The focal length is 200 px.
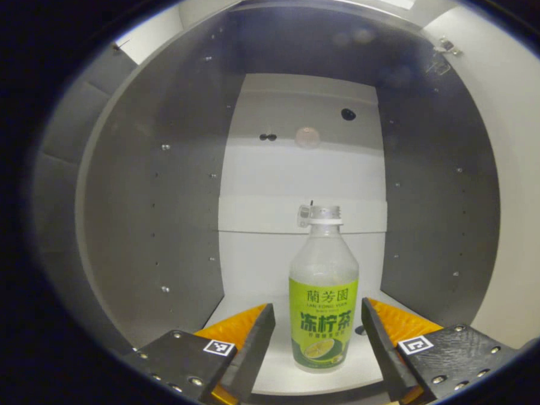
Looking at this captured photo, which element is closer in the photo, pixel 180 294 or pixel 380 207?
pixel 180 294

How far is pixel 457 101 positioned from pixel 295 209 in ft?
1.18

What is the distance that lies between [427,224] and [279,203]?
272mm

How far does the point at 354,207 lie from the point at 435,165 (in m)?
0.19

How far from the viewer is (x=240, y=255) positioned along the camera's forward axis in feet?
1.21

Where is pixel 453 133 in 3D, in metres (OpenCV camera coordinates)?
(0.245, -0.112, 0.155)

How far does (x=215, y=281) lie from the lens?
13.48 inches

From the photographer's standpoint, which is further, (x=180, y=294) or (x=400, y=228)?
(x=400, y=228)

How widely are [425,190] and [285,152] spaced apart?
0.28 m

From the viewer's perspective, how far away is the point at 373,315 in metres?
0.10

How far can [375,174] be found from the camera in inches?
14.54

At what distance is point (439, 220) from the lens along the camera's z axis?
197mm

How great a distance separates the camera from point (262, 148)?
390mm

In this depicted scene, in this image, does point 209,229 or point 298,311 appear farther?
point 209,229

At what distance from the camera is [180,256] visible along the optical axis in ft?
0.75

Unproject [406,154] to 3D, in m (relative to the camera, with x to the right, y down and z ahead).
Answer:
(0.252, -0.105, 0.283)

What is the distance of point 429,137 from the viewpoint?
212 millimetres

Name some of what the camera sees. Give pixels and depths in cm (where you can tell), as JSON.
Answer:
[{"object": "open cabinet door", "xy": [536, 181]}, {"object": "bottle", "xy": [324, 295], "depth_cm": 12.9}]
